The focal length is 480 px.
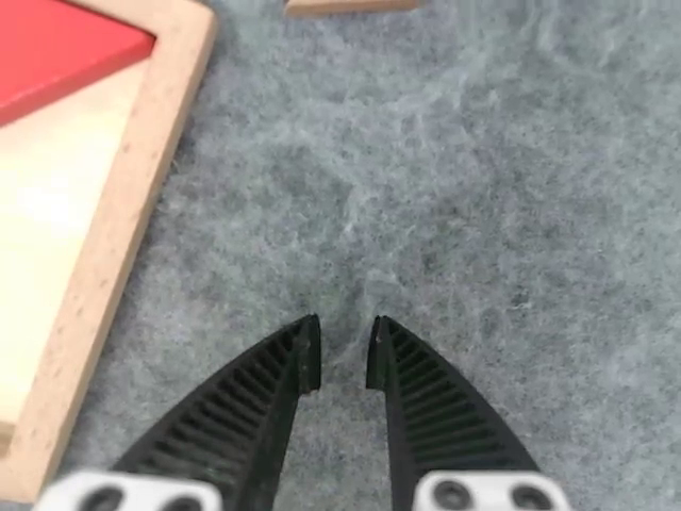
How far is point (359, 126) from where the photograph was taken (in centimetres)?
12.3

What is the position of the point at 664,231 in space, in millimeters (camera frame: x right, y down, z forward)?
(92, -5, 135)

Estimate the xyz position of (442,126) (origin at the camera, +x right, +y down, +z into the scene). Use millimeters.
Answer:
(28, -32, 125)

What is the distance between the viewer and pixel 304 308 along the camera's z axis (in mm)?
125

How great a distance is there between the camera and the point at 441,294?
0.422ft

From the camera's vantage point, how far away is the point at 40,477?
4.38 inches

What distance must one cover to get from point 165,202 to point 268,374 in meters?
0.05

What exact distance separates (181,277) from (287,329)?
0.099 feet

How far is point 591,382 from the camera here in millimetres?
136

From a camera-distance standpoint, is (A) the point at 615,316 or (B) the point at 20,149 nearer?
(B) the point at 20,149

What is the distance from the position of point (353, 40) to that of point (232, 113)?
3.6cm

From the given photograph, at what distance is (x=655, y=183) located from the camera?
13.4 centimetres

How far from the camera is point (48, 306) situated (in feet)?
0.38

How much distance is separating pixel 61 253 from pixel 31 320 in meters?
0.02

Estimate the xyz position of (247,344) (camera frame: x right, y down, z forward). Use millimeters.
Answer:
(-23, 24, 124)

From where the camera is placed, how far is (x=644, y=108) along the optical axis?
13.1 centimetres

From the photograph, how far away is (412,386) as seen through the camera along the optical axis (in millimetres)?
100

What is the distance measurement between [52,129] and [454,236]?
4.00 inches

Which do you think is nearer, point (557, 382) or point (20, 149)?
point (20, 149)

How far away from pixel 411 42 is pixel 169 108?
0.06 metres
